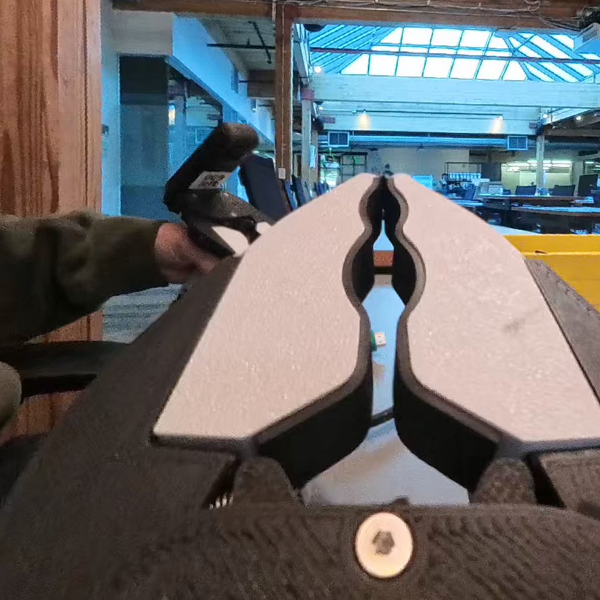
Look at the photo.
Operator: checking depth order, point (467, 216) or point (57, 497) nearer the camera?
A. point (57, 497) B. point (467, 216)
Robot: A.
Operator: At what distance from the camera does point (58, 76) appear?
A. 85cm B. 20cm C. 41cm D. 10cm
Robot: A.
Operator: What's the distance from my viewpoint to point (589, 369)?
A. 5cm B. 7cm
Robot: B.
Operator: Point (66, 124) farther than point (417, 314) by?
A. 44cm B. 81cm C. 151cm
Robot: B.
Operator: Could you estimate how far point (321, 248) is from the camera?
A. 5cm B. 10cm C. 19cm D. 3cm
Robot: B.
